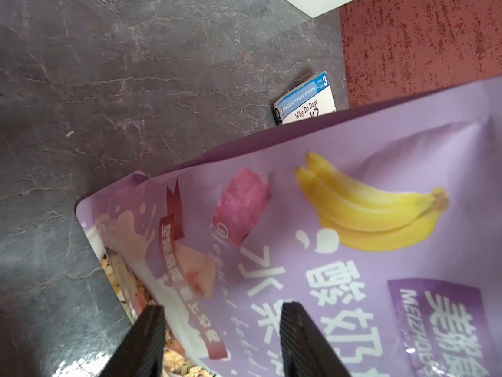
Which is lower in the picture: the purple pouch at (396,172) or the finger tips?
the finger tips
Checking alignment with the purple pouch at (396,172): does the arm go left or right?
right
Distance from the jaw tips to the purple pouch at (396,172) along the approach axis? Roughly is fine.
11 millimeters
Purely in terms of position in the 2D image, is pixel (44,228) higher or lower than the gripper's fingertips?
higher
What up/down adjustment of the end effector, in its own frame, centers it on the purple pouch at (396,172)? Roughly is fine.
45 millimeters up
